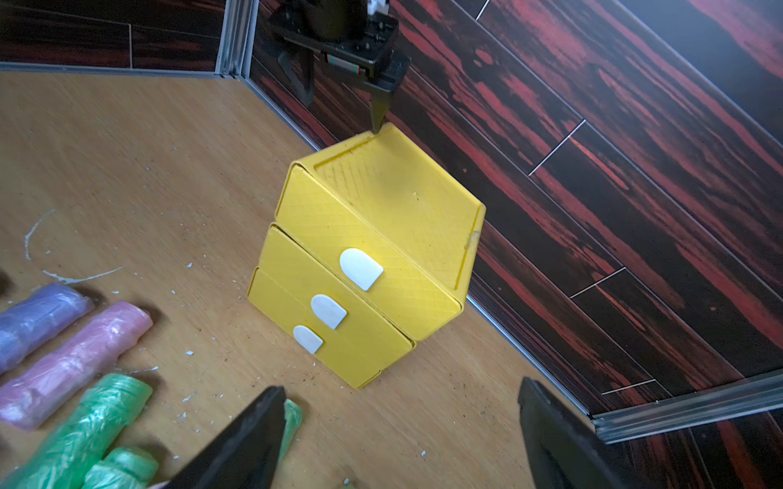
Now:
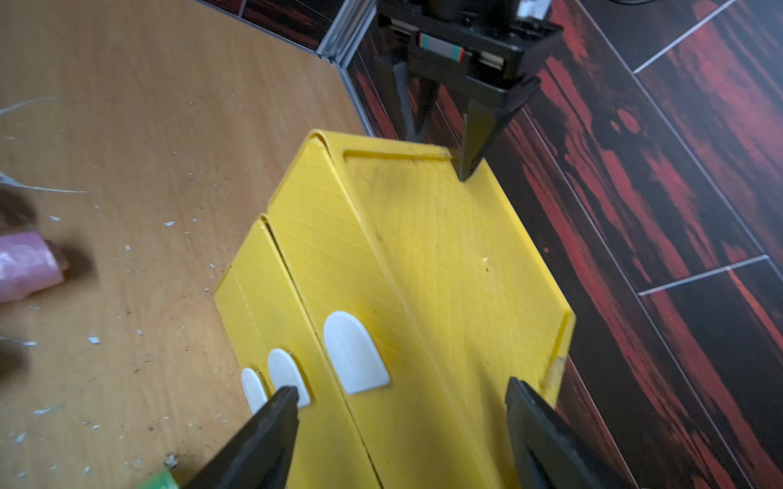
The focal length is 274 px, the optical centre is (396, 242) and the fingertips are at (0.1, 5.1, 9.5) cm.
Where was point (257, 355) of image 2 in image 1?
[300, 314]
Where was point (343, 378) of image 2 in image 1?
[361, 284]
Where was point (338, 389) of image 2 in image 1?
[359, 295]
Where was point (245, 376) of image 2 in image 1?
[296, 332]
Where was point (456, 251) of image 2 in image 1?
[395, 195]
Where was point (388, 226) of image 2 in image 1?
[353, 196]
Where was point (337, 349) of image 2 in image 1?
[352, 270]
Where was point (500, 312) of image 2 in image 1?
[432, 219]
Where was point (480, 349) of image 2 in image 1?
[424, 240]
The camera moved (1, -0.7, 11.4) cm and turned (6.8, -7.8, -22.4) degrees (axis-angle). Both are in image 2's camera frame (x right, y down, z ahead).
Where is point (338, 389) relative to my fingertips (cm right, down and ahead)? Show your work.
In image 1: (359, 295)
Lens distortion: small
Without the rotation = (359, 295) rotated by (-6.8, 7.8, 22.4) degrees = (371, 317)
Disparity in y = 317 − 389 = -72 px
Pixels from centre = 317 − 242 = 75 px
Depth = (focal length × move down − pixels from centre × move ahead) ÷ disparity = (274 × (-0.7) − 75 × 11.4) ÷ (-72) = (-191.8 − 855) ÷ (-72) = -1046.8 ÷ (-72) = 14.5 cm
Right of the camera ≈ -3.1 cm
Down from the camera ≈ 7.2 cm
From the fingertips = (right, down, depth) − fingertips = (-3.1, 7.2, 14.5) − (0.1, 5.1, 9.5) = (-3.2, 2.1, 5.0) cm
Between the fingers? no
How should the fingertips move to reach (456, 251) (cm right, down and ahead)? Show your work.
In image 1: (395, 195)
Lens distortion: small, but non-square pixels can throw off triangulation
Estimated depth ≈ 17.7 cm
Right of the camera = (x − centre x) × depth ÷ focal length = (456 − 396) × 17.7 ÷ 274 = 3.9 cm
Down from the camera = (y − centre y) × depth ÷ focal length = (251 − 242) × 17.7 ÷ 274 = 0.6 cm
From the fingertips = (right, down, depth) − fingertips = (3.9, 0.6, 17.7) − (0.1, 5.1, 9.5) = (3.8, -4.5, 8.2) cm
Between the fingers? no
